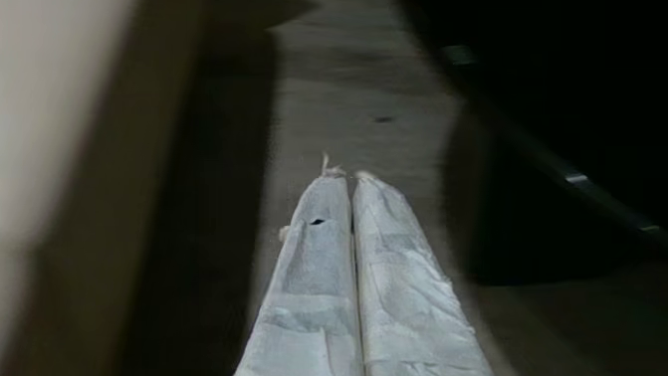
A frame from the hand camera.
Input: What distance is pixel <423, 201> from the camera at? In centimeters, please. No need to be exact.
Output: approximately 101 cm
Input: Which is the far one, pixel <56, 22> or pixel <147, 330>?
Output: pixel <147, 330>
Input: Between pixel <227, 325> and pixel <5, 325>, how far is it? In centimeters, please. No need to be exact.
Output: approximately 50 cm
Input: From pixel <244, 32>, how far is pixel <423, 201>? In centimeters, please. No need to be exact.
Output: approximately 54 cm
Input: I'd like the distance from the camera to pixel <132, 348>. In centimeters, please. No need to be exact.
Output: approximately 79 cm
Input: How far away does pixel <227, 325> sit from the point where this was shot? In centimeters, please. No need to be exact.
Output: approximately 83 cm
